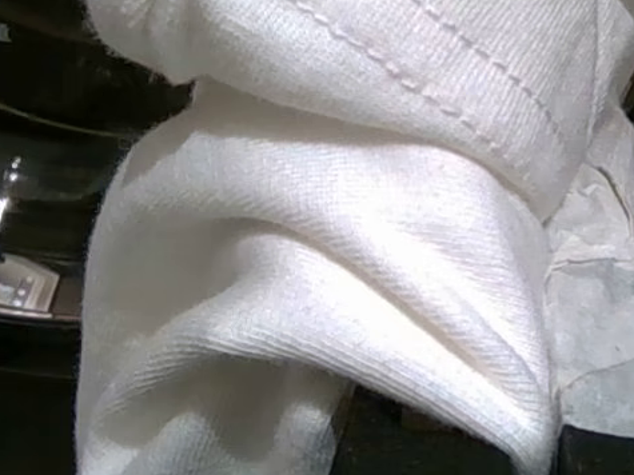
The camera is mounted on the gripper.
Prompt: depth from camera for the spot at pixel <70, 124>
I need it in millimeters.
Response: Somewhere near 386 millimeters.

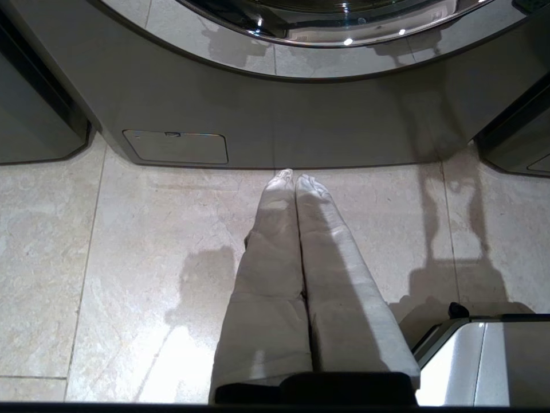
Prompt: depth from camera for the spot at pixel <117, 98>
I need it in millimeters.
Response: Somewhere near 492 millimeters.

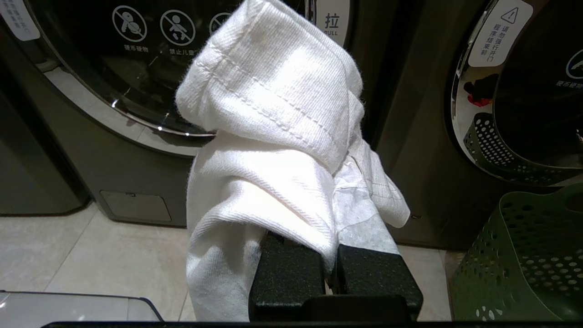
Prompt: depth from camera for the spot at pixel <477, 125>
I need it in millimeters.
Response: Somewhere near 525 millimeters.

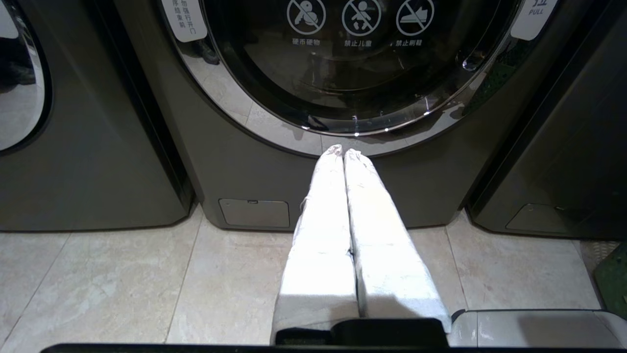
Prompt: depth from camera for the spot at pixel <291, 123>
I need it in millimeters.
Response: Somewhere near 546 millimeters.

